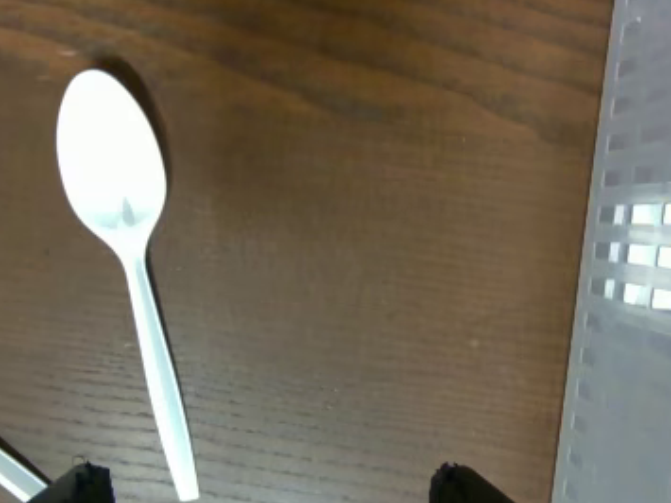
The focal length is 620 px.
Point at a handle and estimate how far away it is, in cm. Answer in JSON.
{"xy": [154, 346], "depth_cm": 24.2}
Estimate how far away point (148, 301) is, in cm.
24.0
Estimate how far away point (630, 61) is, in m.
0.220
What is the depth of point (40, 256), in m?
0.237
